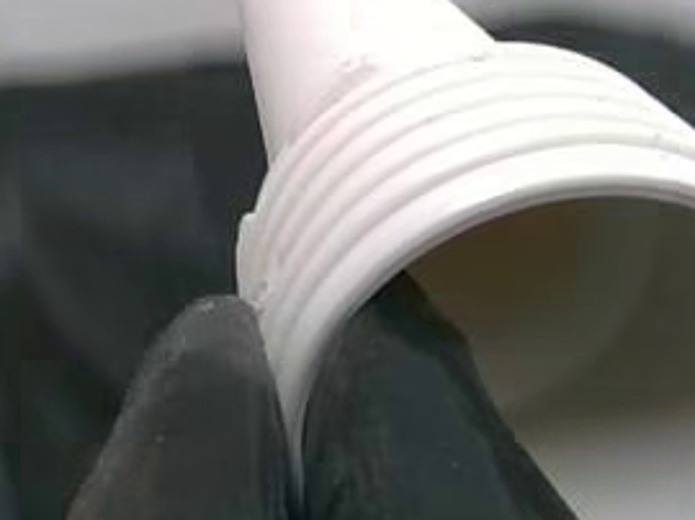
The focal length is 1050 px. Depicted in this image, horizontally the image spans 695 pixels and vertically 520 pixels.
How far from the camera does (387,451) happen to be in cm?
6.7

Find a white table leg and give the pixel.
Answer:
(495, 238)

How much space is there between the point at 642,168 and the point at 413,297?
19 mm

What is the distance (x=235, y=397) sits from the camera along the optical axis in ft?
0.225

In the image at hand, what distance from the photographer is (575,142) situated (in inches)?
3.17

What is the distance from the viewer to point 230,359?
0.234 ft

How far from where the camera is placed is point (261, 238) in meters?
0.091

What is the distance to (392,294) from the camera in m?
0.079

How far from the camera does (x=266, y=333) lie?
0.082m

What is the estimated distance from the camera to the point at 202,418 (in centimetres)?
6.7

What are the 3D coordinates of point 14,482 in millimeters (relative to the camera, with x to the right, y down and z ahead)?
(-85, 57, 259)

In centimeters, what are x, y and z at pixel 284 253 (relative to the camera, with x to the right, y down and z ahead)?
(-0.5, -0.1, 8.6)
